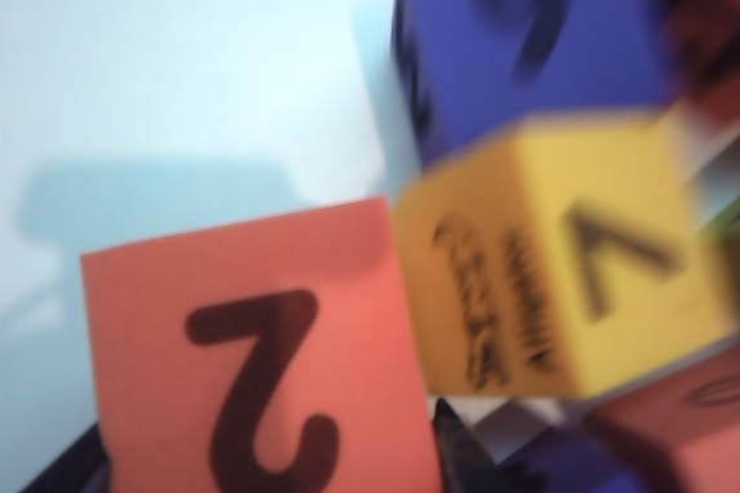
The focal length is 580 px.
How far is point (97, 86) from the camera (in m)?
0.198
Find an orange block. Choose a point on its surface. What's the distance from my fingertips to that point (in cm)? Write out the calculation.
Where the fingertips would meet: pixel (284, 420), depth ≈ 9.5 cm
Orange block: pixel (257, 370), depth ≈ 8.6 cm
Forward = object depth - fingertip depth = 8.6 - 9.5 = -0.9 cm
Right of the fingertips ≈ -0.3 cm
Down from the fingertips ≈ -1.1 cm
Straight-line distance = sqrt(forward^2 + right^2 + down^2) = sqrt((-0.9)^2 + (-0.3)^2 + (-1.1)^2) = 1.5 cm
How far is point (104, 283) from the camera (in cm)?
8.4
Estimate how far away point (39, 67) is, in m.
0.200
